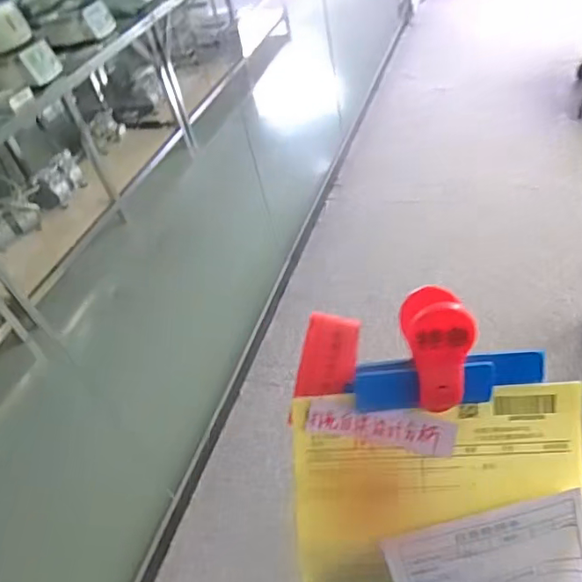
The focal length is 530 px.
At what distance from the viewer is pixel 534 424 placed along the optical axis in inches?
10.72

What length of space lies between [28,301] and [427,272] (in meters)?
1.683

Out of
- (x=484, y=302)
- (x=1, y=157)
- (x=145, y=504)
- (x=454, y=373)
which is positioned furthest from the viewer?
(x=1, y=157)

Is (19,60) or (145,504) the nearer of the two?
(145,504)

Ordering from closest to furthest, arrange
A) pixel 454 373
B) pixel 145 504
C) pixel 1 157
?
1. pixel 454 373
2. pixel 145 504
3. pixel 1 157

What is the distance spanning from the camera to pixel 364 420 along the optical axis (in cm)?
27.6

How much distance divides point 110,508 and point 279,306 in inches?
36.76

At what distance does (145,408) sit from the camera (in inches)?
67.22

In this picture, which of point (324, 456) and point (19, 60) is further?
point (19, 60)

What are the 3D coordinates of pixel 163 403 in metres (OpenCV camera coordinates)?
(-0.412, 0.366, 1.728)

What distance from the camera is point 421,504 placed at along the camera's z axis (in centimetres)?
27.2

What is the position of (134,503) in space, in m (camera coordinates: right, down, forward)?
(-0.486, 0.662, 1.661)

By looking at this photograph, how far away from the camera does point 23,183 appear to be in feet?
8.028

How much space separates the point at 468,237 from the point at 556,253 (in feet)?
1.209

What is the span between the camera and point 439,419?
26.9 centimetres

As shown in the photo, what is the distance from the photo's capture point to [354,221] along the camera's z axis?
2.558 m

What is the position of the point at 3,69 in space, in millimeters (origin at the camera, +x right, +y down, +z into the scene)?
(-1148, -884, 2131)

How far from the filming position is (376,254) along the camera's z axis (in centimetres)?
241.1

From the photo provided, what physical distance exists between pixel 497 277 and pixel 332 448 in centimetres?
206.8

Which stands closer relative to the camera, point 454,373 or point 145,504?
point 454,373

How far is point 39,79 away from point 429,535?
96.24 inches

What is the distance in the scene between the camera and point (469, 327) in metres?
0.244

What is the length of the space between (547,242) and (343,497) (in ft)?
7.446
